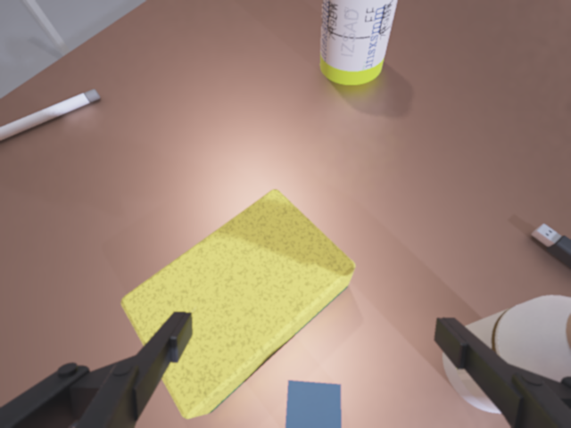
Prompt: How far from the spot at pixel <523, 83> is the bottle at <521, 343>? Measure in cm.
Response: approximately 27.4 centimeters

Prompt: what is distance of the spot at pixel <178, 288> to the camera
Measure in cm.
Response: approximately 16.5 centimeters

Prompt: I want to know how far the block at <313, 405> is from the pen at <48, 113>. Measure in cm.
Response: approximately 33.7 centimeters

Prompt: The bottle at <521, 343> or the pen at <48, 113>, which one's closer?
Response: the bottle

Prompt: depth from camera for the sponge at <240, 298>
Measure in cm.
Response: approximately 16.1 centimeters

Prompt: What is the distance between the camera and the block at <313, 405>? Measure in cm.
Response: approximately 14.4 centimeters

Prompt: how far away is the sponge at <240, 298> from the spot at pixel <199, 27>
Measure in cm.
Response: approximately 34.5 centimeters

